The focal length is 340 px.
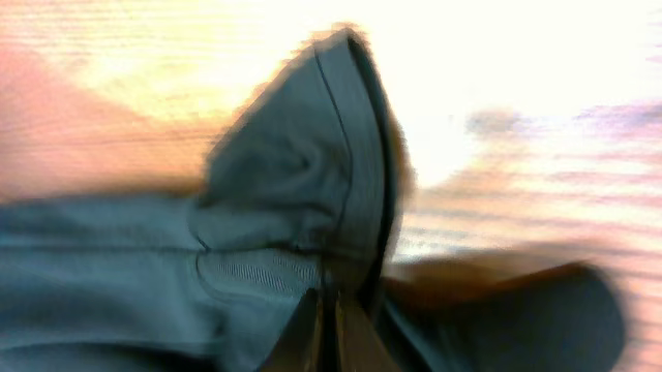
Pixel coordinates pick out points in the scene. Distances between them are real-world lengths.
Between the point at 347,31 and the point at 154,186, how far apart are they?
0.148 meters

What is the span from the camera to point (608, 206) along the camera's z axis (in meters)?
0.121

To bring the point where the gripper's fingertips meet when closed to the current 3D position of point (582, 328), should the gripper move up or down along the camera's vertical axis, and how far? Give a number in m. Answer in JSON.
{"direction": "down", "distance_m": 0.021}

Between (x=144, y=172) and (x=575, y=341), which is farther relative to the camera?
(x=144, y=172)

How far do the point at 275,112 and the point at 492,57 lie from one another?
9.6 cm

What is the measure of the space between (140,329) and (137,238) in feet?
0.204

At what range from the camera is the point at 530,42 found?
0.397ft

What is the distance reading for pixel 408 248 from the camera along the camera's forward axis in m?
0.153

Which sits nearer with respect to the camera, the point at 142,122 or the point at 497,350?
the point at 497,350

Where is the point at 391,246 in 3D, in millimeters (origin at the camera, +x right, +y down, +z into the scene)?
(29, 29, 156)

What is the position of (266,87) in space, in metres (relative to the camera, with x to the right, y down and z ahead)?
(-0.030, -0.048, 0.165)

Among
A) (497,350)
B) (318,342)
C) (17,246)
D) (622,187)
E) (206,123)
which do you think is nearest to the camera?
(318,342)

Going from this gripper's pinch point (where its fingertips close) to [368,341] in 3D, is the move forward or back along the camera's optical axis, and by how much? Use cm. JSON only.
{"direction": "back", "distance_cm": 3.1}

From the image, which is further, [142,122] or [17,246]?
[17,246]

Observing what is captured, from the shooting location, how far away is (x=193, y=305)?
0.654ft

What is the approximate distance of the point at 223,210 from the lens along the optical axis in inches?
7.08

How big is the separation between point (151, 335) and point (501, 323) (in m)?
0.207

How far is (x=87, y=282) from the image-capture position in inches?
8.85

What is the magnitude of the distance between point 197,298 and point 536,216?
0.181m

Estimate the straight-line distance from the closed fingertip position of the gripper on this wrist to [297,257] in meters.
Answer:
0.073

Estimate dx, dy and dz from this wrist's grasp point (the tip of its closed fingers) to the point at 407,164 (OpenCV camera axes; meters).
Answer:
(0.035, -0.043, 0.051)

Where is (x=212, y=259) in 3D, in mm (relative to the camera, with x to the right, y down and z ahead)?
(-64, 42, 187)

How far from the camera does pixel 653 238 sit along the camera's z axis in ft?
0.386

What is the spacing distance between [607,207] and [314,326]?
11.9 centimetres

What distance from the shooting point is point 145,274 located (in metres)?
0.209

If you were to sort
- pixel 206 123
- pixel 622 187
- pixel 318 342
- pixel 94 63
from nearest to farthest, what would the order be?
pixel 318 342 < pixel 622 187 < pixel 206 123 < pixel 94 63

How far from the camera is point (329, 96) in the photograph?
152 mm
